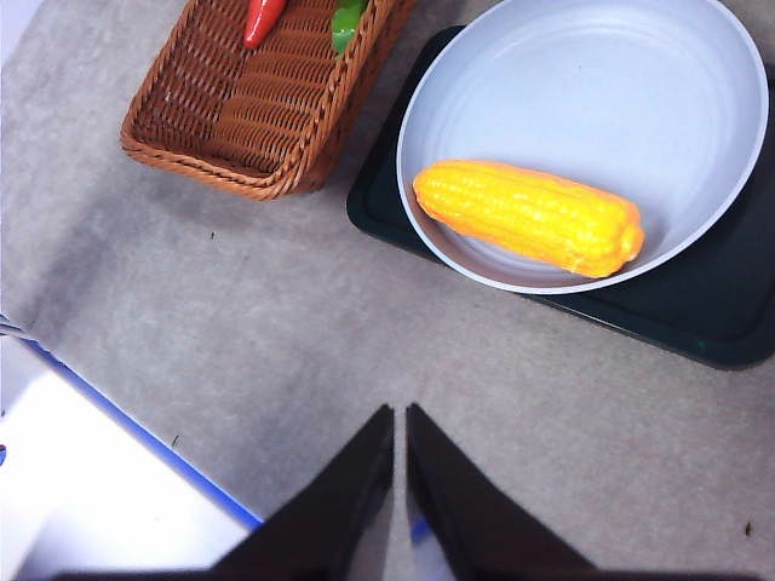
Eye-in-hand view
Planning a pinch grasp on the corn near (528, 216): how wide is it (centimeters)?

In reality, the corn near (528, 216) is 4.5 centimeters wide.

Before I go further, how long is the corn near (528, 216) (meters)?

Taking its longest dimension, the corn near (528, 216) measures about 0.130 meters.

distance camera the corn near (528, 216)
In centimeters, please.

The corn near (528, 216) appears at a camera distance of 28.0 centimeters.

